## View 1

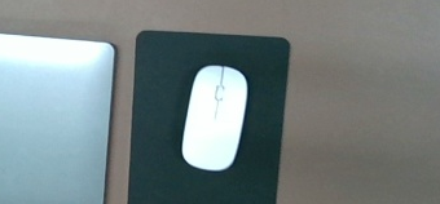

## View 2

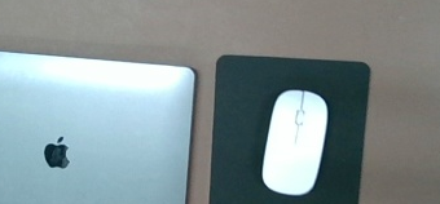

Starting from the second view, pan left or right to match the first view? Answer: Right.
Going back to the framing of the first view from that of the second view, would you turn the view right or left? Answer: Right.
